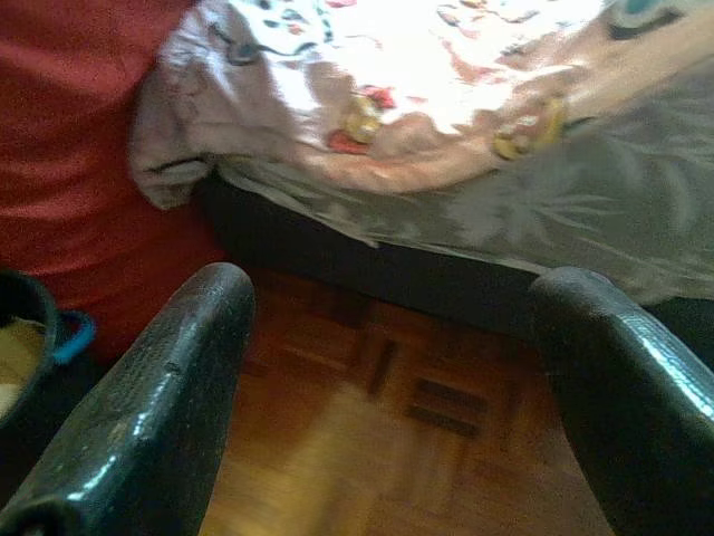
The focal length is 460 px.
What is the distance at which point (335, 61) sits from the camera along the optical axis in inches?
21.43

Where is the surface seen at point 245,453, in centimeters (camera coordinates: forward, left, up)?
(73.7, 18.3, -30.6)

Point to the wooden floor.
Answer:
(367,448)

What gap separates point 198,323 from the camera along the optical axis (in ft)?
0.241

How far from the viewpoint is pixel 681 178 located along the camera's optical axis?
468 millimetres

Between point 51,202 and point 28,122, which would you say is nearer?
point 28,122

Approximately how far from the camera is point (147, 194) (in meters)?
0.725

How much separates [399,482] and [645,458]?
27.13 inches

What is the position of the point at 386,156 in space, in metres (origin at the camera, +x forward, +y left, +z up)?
(0.520, -0.033, 0.126)

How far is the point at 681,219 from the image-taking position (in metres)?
0.484

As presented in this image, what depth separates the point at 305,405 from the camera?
30.62 inches

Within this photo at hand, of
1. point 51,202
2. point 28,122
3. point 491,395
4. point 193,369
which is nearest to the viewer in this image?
point 193,369

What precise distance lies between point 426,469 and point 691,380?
2.308ft

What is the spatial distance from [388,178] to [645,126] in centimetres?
27.2

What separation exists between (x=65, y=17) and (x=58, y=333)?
0.351 meters

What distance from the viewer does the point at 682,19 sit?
40.0 cm

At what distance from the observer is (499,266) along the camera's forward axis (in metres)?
0.624

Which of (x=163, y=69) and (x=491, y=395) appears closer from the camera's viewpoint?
(x=163, y=69)
